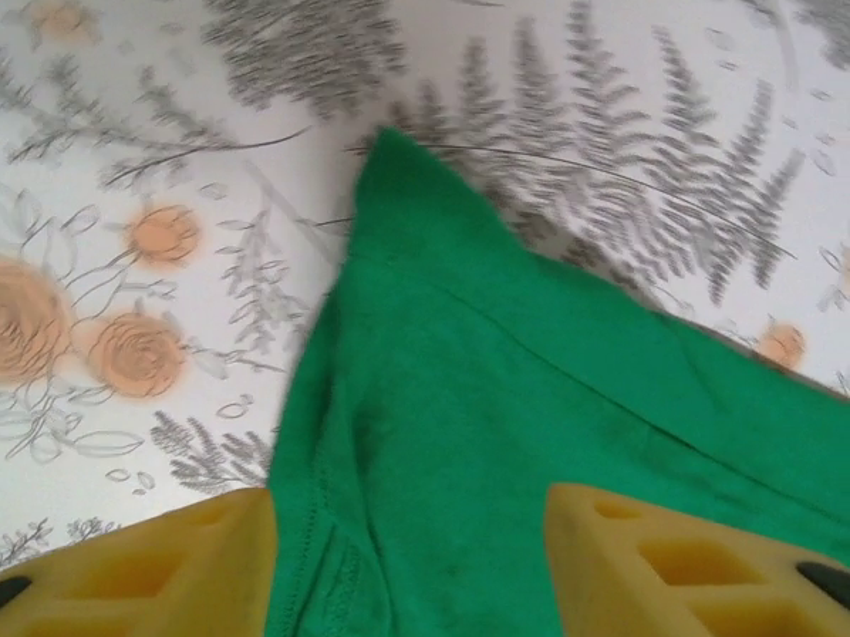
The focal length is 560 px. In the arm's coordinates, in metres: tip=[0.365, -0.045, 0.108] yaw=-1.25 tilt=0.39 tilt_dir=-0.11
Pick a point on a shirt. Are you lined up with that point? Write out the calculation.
Shirt: at (482, 435)
Where the gripper would land: (362, 386)
Error right in the image ≈ 0.040 m
Error up in the image ≈ -0.019 m
Image right, in the arm's axes = (cos(yaw), sin(yaw)) = (cos(-1.25), sin(-1.25)) = (0.315, -0.949)
Image up, in the arm's axes = (-sin(yaw), cos(yaw)) = (0.949, 0.315)
Move = error right × image right + error up × image up = 0.040 × (0.315, -0.949) + (-0.019) × (0.949, 0.315) = (-0.005, -0.044) m
New position = tip + move = (0.365, -0.045) + (-0.005, -0.044) = (0.360, -0.089) m
Length of the move = √((-0.005)² + (-0.044)²) = 0.044 m
Lined up (within 0.02 m)? 0.044 ≥ 0.02, so no
